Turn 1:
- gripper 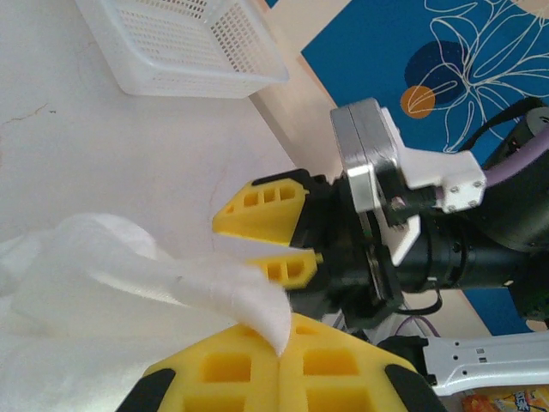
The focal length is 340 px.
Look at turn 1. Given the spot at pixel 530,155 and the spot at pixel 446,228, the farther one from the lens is the spot at pixel 446,228.
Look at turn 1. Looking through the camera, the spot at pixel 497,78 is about 559 mm away.
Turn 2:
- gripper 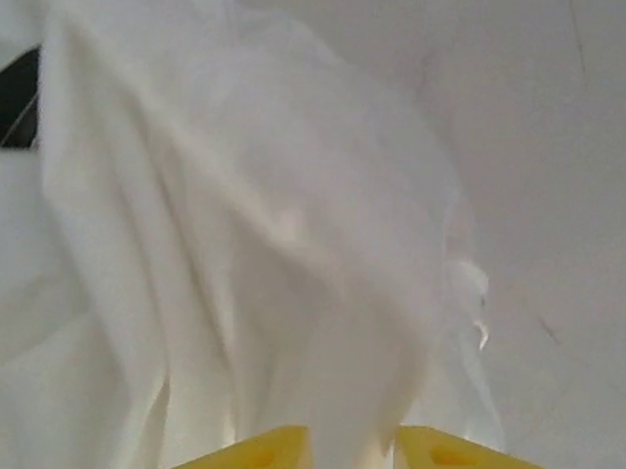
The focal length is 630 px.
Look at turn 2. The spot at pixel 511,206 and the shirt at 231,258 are 183 mm apart.
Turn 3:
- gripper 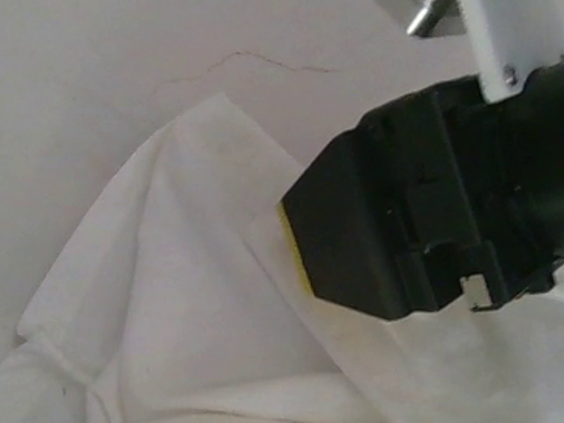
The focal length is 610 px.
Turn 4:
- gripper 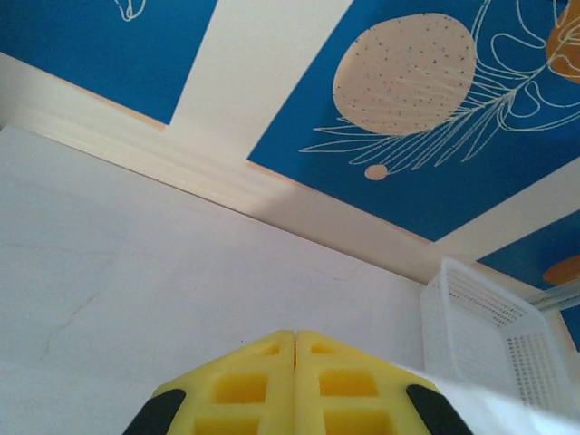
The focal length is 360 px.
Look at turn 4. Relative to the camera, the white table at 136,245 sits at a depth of 527 mm.
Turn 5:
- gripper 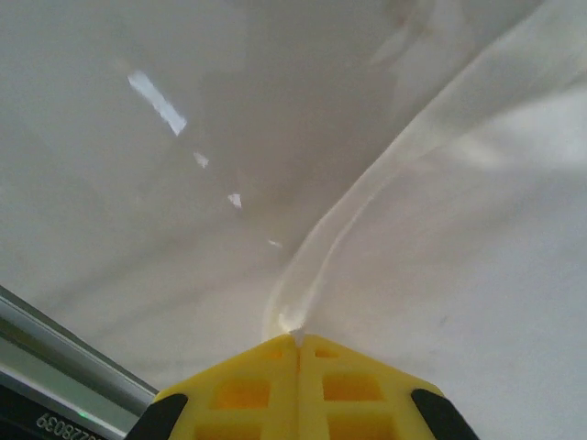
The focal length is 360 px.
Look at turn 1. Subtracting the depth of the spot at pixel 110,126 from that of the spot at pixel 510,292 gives -227 mm.
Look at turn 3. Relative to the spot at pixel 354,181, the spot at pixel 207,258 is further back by 94 mm.
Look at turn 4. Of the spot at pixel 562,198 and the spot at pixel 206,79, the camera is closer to the spot at pixel 206,79.
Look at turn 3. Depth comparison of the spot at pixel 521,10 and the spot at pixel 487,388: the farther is the spot at pixel 487,388.
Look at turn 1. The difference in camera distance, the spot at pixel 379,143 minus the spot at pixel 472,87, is -436 mm.
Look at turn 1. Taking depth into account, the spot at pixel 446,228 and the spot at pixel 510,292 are 72 mm apart.
